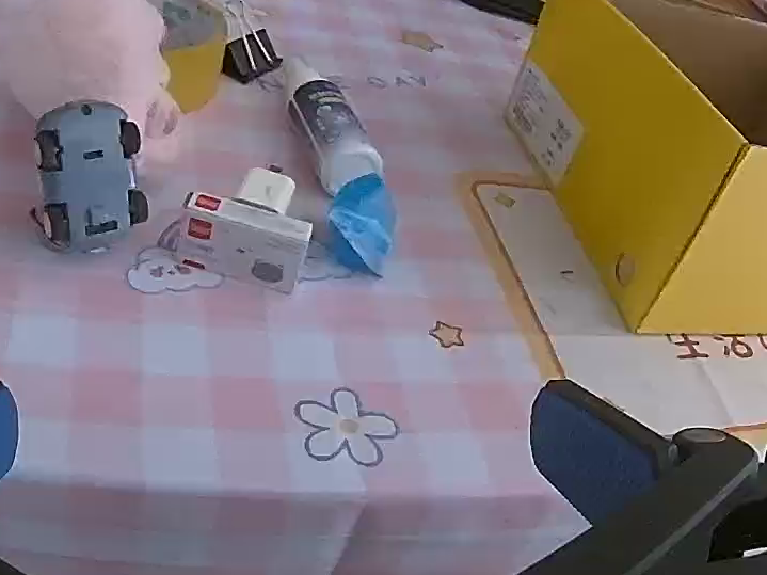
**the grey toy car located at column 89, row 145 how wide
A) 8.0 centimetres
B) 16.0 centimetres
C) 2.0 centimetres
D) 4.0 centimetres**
D) 4.0 centimetres

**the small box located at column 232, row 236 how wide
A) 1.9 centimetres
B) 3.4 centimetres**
B) 3.4 centimetres

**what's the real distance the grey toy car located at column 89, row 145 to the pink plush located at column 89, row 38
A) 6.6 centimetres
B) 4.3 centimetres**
A) 6.6 centimetres

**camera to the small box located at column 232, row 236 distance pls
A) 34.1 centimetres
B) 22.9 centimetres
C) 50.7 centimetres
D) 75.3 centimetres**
A) 34.1 centimetres

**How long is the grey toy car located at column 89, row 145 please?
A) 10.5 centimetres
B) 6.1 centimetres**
B) 6.1 centimetres

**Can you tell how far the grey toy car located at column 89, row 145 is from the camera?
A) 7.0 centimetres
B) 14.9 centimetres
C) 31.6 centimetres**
C) 31.6 centimetres

